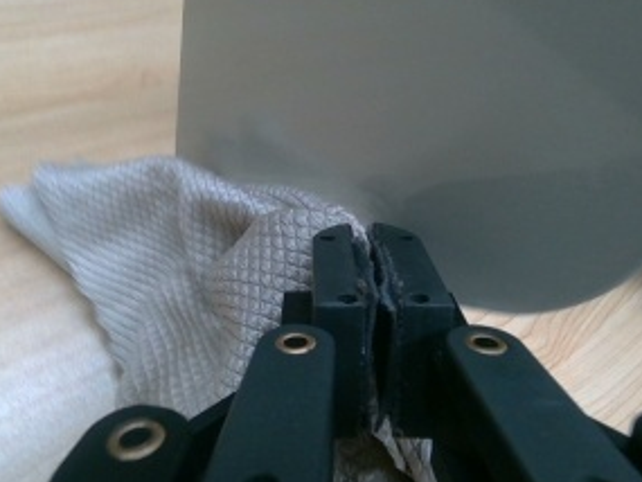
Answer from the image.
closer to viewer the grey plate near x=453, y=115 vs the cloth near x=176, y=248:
the grey plate
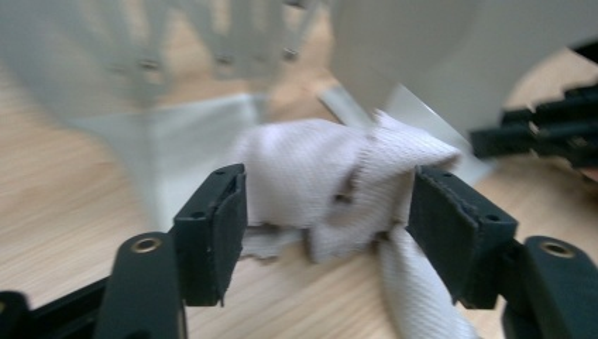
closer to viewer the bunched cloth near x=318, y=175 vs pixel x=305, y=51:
the bunched cloth near x=318, y=175
